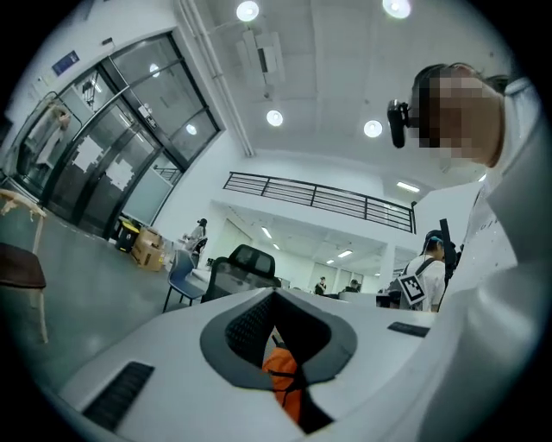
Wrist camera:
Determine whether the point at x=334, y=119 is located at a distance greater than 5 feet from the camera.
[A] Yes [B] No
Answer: [A]
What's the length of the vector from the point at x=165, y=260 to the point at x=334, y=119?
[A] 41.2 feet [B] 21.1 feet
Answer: [B]
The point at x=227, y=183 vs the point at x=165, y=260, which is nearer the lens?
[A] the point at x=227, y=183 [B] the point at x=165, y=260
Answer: [B]
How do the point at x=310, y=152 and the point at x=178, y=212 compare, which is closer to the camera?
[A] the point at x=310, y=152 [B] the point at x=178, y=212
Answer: [B]
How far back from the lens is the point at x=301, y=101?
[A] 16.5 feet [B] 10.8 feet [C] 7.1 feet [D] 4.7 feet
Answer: [B]
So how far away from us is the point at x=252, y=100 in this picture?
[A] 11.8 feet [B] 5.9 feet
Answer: [A]
